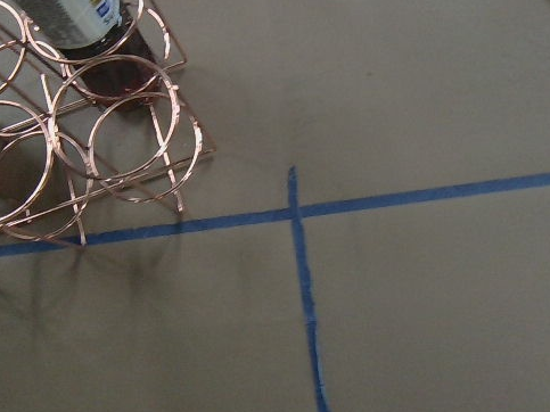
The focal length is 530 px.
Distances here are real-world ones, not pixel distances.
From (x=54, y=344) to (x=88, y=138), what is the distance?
172mm

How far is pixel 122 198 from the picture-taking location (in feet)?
1.420

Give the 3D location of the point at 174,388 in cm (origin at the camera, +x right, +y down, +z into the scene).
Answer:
(-7.6, 13.8, 40.2)

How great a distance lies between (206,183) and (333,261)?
0.388 feet

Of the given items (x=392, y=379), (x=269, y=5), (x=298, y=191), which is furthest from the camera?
(x=269, y=5)

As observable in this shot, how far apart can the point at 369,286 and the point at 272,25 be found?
229 mm

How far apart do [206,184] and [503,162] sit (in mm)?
228

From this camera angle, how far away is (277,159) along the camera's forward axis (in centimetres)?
42.4

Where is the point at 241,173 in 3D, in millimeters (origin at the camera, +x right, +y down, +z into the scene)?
(-27, -26, 425)

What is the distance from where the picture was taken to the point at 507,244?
392 millimetres

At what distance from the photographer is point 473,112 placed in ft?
1.350

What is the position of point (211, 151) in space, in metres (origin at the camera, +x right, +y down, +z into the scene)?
(-0.052, -0.044, 0.431)

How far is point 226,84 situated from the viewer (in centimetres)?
44.1

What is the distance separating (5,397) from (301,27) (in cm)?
38.5

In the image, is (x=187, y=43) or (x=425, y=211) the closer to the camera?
(x=425, y=211)

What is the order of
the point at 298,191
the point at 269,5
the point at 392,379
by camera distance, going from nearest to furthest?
the point at 392,379 < the point at 298,191 < the point at 269,5

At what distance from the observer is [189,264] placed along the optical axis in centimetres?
41.8

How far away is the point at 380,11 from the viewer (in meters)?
0.435

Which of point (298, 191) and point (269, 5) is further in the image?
point (269, 5)

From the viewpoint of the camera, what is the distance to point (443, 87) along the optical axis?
1.371ft

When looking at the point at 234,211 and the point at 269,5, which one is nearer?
the point at 234,211

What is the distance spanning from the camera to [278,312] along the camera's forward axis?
0.403m

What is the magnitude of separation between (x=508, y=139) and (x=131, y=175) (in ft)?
0.974
